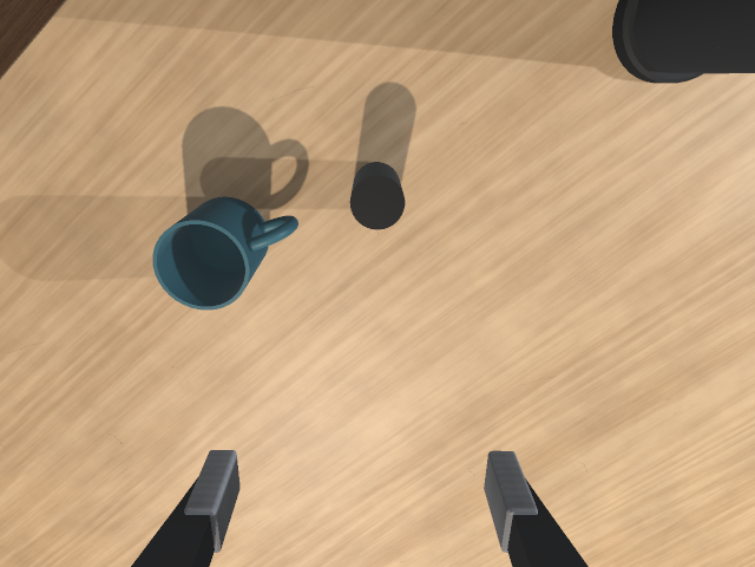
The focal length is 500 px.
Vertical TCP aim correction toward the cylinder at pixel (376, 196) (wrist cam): up
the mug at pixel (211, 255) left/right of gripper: left
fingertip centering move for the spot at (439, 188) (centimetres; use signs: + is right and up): (6.3, 0.9)
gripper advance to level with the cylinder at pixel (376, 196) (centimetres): 25.9
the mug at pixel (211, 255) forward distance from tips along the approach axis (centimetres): 32.1
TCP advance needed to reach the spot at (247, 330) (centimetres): 32.5
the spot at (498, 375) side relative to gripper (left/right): right
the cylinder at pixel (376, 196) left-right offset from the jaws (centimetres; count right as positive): 0.8
